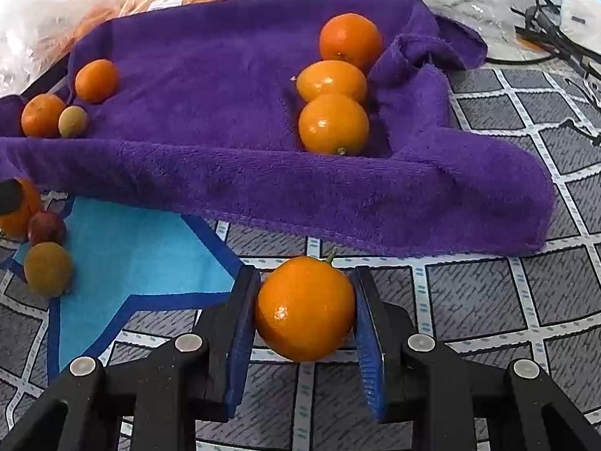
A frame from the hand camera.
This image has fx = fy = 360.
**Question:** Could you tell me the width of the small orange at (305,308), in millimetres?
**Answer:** About 30 millimetres, judging by the image.

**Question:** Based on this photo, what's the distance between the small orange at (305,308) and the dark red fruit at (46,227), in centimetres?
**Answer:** It comes to 15 centimetres.

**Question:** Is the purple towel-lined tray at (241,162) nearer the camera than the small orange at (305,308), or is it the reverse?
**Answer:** Should be the small orange.

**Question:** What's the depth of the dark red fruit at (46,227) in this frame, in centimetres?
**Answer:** 15 centimetres.

